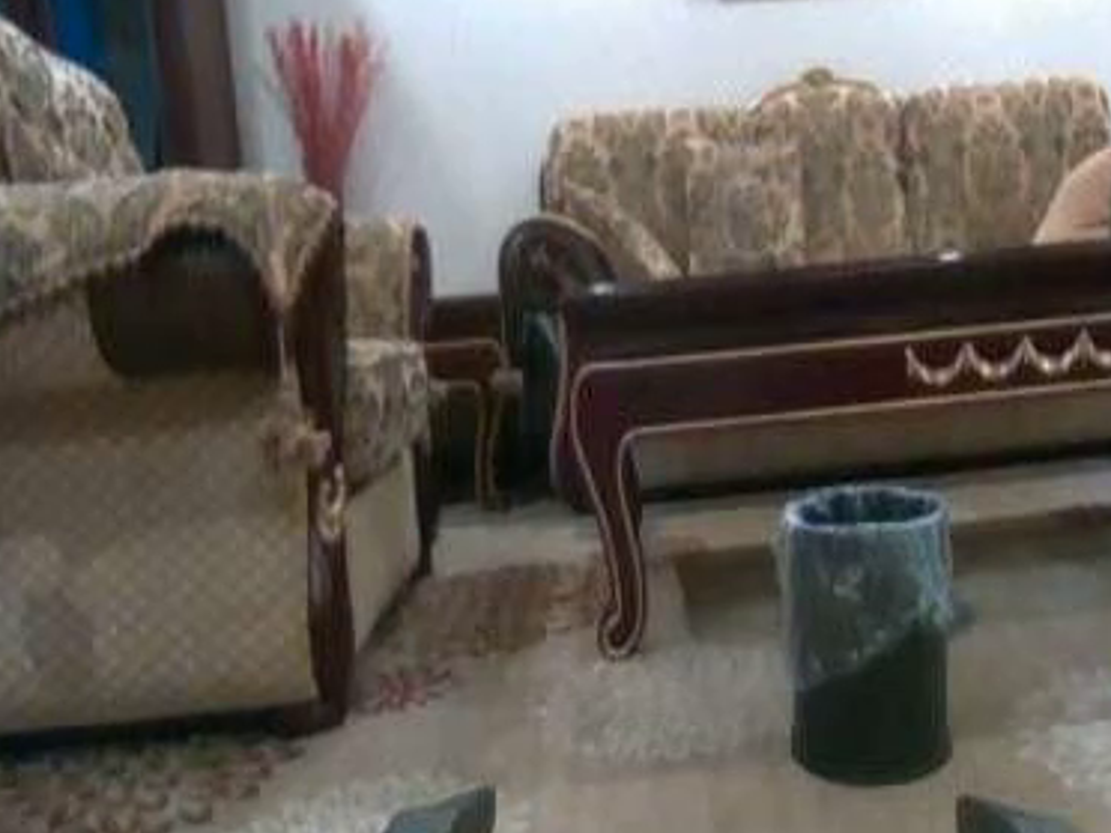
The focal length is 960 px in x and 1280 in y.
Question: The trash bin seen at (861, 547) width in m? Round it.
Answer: 0.2

